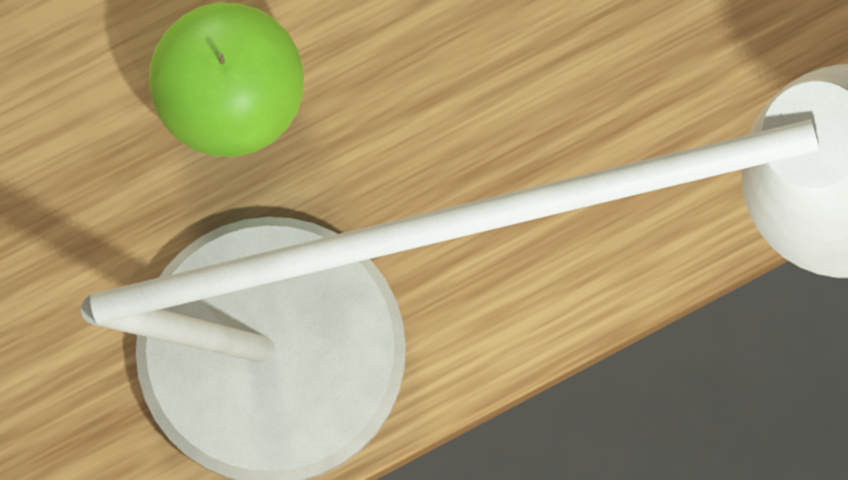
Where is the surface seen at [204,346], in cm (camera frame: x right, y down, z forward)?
(-9.2, 4.5, 116.0)

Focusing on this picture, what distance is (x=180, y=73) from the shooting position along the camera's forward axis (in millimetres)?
1215

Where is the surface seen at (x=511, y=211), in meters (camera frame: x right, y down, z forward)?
(0.033, -0.011, 1.033)

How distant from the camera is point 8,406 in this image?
1.246 meters

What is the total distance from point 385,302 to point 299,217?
0.061 m

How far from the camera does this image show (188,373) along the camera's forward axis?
1.231 metres

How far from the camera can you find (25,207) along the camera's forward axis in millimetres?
1263

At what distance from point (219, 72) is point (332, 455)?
0.176 m

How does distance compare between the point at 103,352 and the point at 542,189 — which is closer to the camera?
the point at 542,189

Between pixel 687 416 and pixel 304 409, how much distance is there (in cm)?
95.3

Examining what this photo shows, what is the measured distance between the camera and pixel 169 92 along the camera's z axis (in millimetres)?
1219

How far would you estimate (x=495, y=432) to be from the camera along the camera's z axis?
7.021 ft

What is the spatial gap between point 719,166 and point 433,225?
109mm

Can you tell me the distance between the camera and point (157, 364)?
1.232m

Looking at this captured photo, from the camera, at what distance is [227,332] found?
3.866ft

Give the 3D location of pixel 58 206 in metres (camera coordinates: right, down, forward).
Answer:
(-0.167, -0.015, 1.263)

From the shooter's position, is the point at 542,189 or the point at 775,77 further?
the point at 775,77

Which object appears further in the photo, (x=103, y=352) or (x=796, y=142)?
(x=103, y=352)

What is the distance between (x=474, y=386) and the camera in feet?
4.099

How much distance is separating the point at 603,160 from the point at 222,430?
0.703 feet

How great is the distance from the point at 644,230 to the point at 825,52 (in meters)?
0.120
